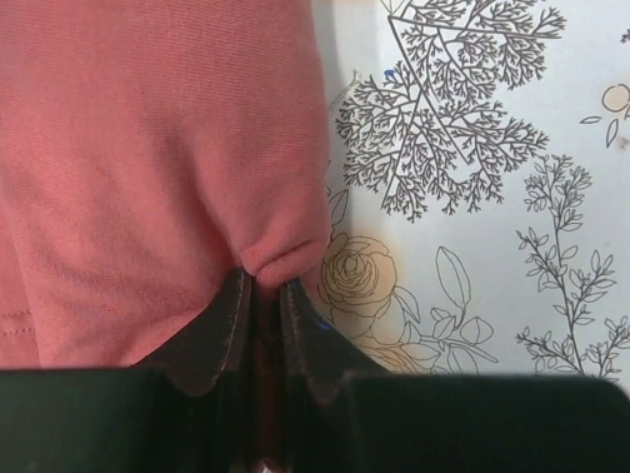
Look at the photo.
<question>Along the viewing direction, how far away is the spot at [433, 119], in mm? No need to be exact. Spell it out.</question>
<answer>one hundred fifty millimetres</answer>
<question>From where the camera sits, does the spot at [579, 185] lie nearer than the spot at [23, 21]? Return a boolean.</question>
<answer>false</answer>
<question>Please report the distance between the lens and the spot at [196, 88]. (Unit: mm) No need to be exact. Spell it out.</question>
<answer>one hundred twenty-eight millimetres</answer>
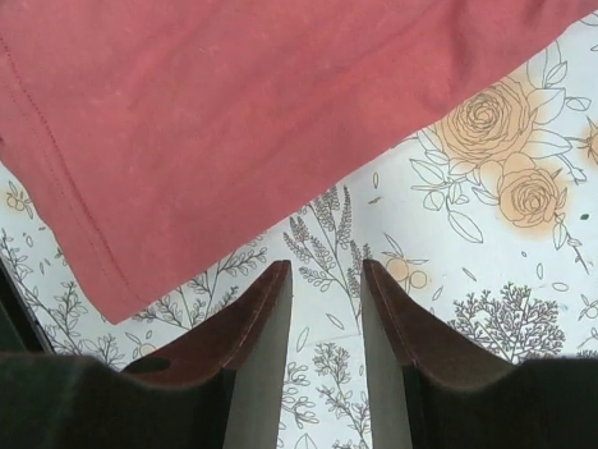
<question>Along the viewing direction, how far away is the spot at [194, 138], in mm? No need to be exact. Spell it out.</question>
<answer>two hundred twenty-five millimetres</answer>
<question>From where the camera sits, does the spot at [276, 344] lie nearer than the spot at [569, 90]? Return a boolean.</question>
<answer>true</answer>
<question>Please report the distance between the lens and the spot at [562, 169]. (Unit: mm) No need to be exact. Spell it out.</question>
<answer>two hundred eleven millimetres</answer>
